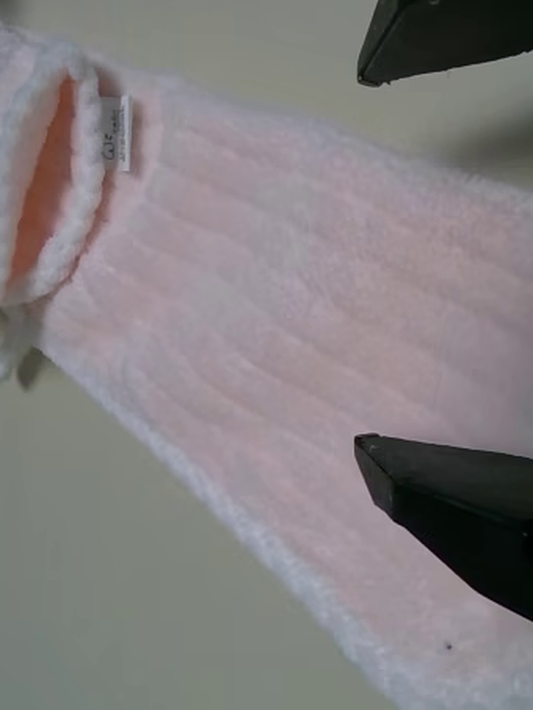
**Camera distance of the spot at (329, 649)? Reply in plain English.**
Depth: 18.8 cm.

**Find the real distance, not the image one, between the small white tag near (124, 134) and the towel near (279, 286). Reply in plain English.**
Roughly 9.1 cm.

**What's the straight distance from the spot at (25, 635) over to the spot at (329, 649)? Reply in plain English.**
My estimate is 19.3 cm.

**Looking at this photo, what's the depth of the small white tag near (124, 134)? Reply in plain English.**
The camera is 22.7 cm from the small white tag near (124, 134).

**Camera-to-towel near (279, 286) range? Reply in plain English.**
19.0 cm or so.

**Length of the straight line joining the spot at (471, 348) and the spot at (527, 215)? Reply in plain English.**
About 3.5 cm, straight-line.

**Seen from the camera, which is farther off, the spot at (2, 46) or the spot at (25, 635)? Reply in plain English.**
It's the spot at (25, 635).

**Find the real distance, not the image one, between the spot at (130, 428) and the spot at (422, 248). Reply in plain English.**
About 13.8 cm, straight-line.

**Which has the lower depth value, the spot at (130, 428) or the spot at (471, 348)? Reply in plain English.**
Going with the spot at (471, 348).

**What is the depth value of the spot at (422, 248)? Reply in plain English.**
The camera is 15.7 cm from the spot at (422, 248).

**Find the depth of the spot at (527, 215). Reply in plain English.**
Looks like 13.9 cm.

